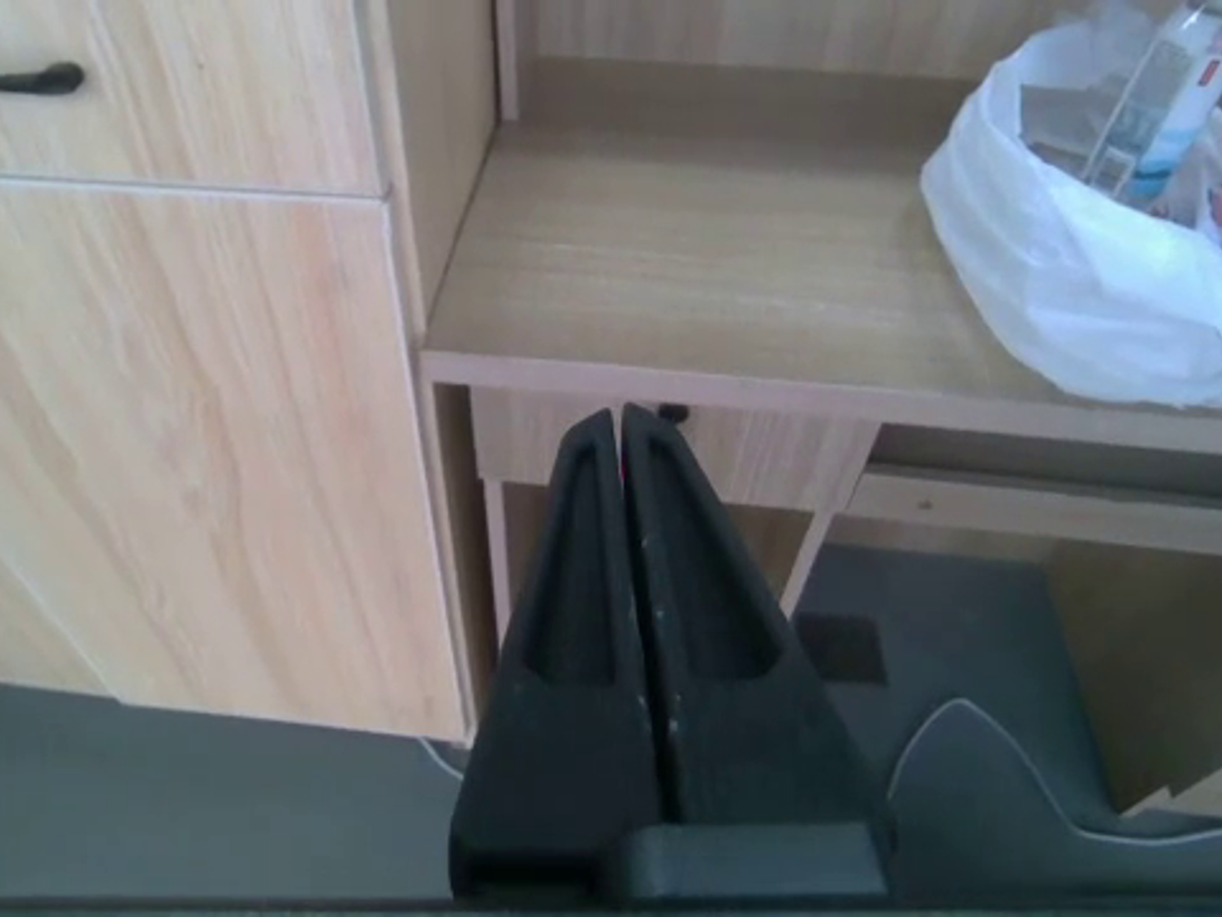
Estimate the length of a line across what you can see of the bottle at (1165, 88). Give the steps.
Real size ≈ 5.4 cm
Opposite edges: (1136, 71), (1211, 115)
Size in the image = √((1211 - 1136)² + (115 - 71)²) = 87 px
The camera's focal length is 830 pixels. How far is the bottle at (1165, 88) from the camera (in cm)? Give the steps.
Depth = focal length · real size / size in the image = 830 · 5.4 / 87 = 51.5 cm
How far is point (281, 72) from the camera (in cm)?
39.1
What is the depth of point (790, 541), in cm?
68.9
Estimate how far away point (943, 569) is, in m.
1.155
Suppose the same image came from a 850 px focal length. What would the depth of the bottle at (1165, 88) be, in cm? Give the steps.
Depth = focal length · real size / size in the image = 850 · 5.4 / 87 = 52.8 cm
